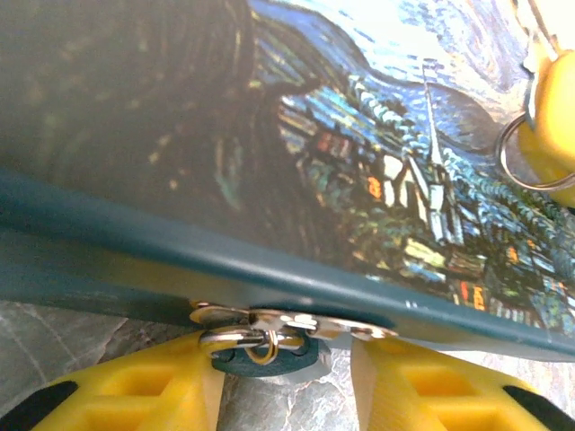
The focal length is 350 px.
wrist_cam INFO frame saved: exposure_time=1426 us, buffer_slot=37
[request] What is the distance between the camera and the metal hasp at [287, 321]?
[reply] 6.5 cm from the camera.
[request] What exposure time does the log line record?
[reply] 1426 us
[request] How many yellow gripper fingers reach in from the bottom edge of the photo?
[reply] Two
[request] Looking at this photo, what's the depth of the point at [231, 338]?
[reply] Somewhere near 7.5 cm.
[request] Which is more close to camera, the point at [110, 319] or the point at [55, 292]?
[reply] the point at [55, 292]
[request] What distance is there between the point at [231, 338] and the metal hasp at [287, 321]?
[reply] I'd say 1.7 cm.
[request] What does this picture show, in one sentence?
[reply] It shows a close-up of a dark box decorated with a swirling painted village scene, with a metal clasp on its side and yellow gripper fingers beneath it.
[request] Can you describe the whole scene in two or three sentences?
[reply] A dark teal-edged box with a painted night village on its top fills most of the view, resting above a grey, marbled surface. Two yellow gripper fingers with black patches are near a metal clasp on the box's side. At the upper right, a yellow object with a metal ring lies over the painting.
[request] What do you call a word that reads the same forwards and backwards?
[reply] A word that reads the same in both directions is called a palindrome.
